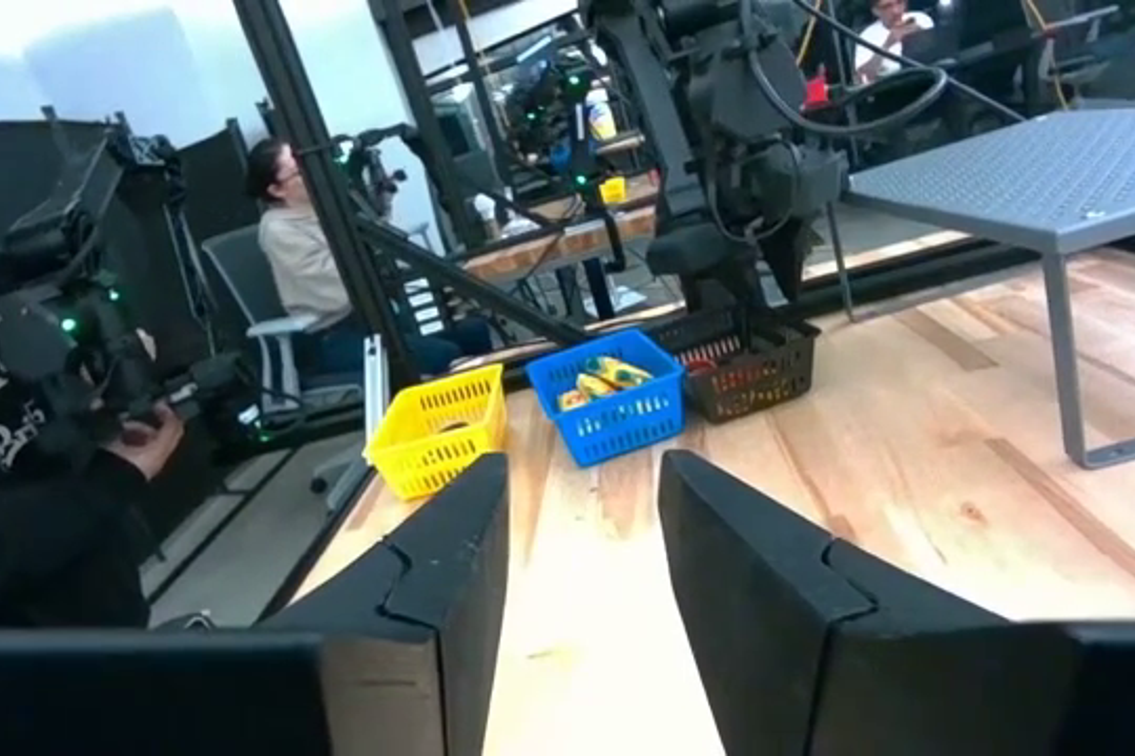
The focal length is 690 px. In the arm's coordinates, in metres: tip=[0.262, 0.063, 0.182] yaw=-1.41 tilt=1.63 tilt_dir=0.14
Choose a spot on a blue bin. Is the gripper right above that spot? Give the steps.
Blue bin: pixel (625, 421)
Spot straight below the gripper: below the picture
Offset right in the picture ≈ 0.005 m
Offset up in the picture ≈ 0.405 m
Picture right, in the arm's axes = (cos(yaw), sin(yaw)) = (cos(-1.41), sin(-1.41)) = (0.160, -0.987)
Picture up, in the arm's axes = (-sin(yaw), cos(yaw)) = (0.987, 0.160)
Move = offset right × picture right + offset up × picture up = 0.005 × (0.160, -0.987) + 0.405 × (0.987, 0.160) = (0.401, 0.060) m
Target = tip + move = (0.262, 0.063) + (0.401, 0.060) = (0.663, 0.123) m
Distance to move = √(0.401² + 0.060²) = 0.405 m
Lined up (within 0.02 m)? 0.405 ≥ 0.02, so no
